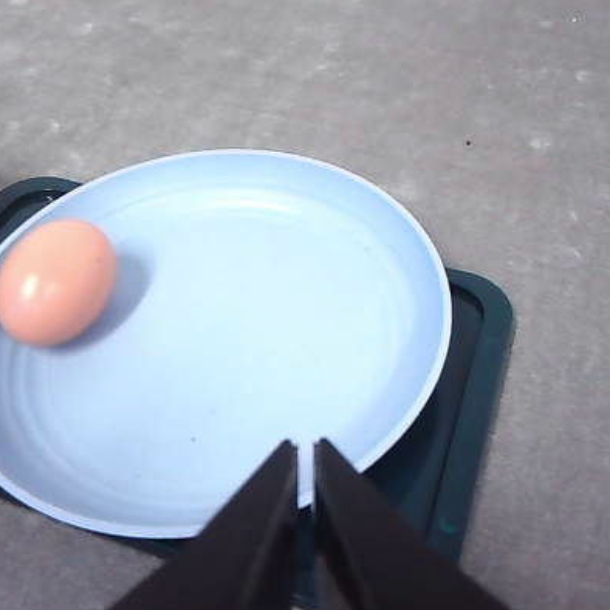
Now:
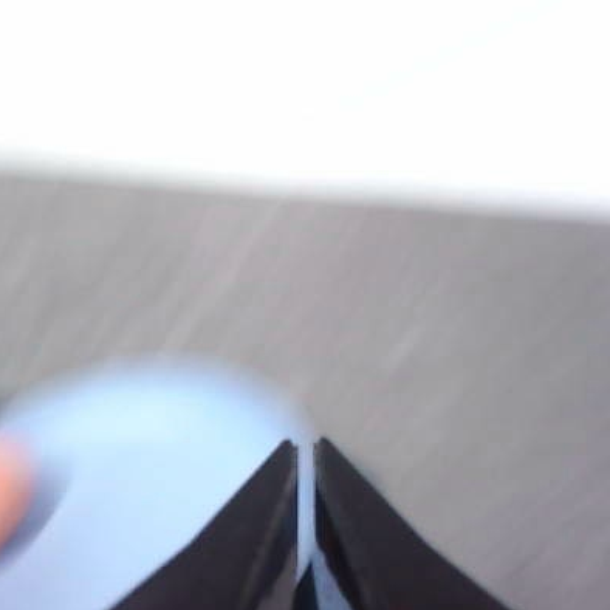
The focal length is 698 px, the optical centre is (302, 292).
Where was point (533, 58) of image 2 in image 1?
out of view
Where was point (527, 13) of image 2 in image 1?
out of view
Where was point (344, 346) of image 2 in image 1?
[472, 141]
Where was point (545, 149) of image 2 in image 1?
out of view
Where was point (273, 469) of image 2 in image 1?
on the gripper
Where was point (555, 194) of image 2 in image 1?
out of view
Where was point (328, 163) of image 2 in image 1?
out of view
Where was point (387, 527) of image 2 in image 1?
on the gripper
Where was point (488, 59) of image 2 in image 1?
out of view
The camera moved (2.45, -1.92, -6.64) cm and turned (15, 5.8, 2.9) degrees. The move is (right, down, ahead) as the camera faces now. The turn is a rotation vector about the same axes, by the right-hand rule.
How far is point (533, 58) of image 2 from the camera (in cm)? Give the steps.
Match in image 1: out of view, so can't triangulate
Depth ≈ 62.0 cm
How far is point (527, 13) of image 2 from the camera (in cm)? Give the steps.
Match in image 1: out of view, so can't triangulate
Depth ≈ 60.2 cm
